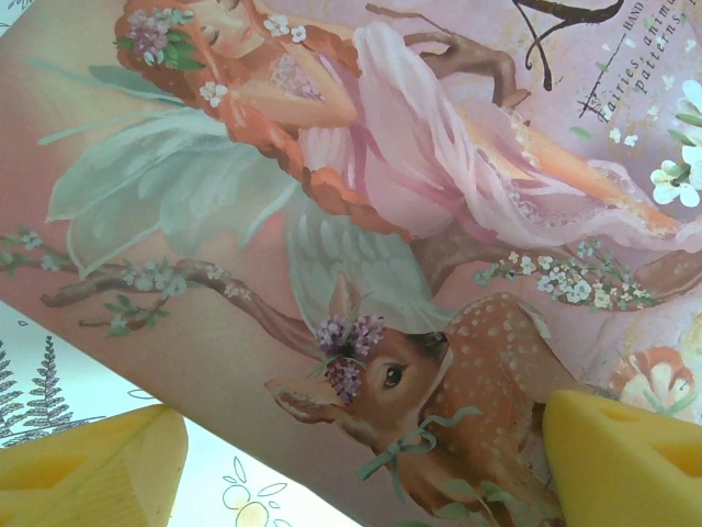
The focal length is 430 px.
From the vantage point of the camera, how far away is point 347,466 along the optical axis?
0.280 ft

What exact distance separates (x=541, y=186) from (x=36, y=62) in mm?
115

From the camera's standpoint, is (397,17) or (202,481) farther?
(202,481)

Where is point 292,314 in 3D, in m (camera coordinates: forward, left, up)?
(0.088, 0.013, -0.010)

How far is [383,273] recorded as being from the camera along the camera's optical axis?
0.09 meters

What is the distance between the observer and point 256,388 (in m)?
0.09

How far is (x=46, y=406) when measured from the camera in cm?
15.8

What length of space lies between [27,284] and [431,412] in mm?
86

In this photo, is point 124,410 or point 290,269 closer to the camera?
point 290,269

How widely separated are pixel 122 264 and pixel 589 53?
0.12 m

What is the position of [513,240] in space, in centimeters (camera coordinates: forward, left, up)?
(9.4, -3.5, 0.5)

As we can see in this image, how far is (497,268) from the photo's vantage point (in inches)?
3.66

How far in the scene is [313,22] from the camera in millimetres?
97

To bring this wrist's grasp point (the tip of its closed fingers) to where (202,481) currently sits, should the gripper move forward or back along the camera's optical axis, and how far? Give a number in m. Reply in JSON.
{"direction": "forward", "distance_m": 0.065}

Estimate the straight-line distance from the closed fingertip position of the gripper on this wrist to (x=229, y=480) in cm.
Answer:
9.4

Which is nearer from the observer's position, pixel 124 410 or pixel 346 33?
pixel 346 33

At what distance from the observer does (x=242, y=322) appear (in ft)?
0.28

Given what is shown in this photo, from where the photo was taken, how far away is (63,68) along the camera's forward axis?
0.305 feet

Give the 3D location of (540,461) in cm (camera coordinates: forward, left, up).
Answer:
(8.9, -3.9, -4.1)

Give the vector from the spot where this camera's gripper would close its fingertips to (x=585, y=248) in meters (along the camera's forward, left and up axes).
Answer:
(0.002, -0.050, 0.038)

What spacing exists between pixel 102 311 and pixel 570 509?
101 mm

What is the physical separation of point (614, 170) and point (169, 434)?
0.377 feet

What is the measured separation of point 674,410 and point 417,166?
0.08 meters

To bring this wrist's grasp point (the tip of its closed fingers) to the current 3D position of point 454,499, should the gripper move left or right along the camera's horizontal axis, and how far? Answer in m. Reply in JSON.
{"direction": "right", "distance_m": 0.018}

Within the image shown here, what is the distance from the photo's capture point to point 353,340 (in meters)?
0.09
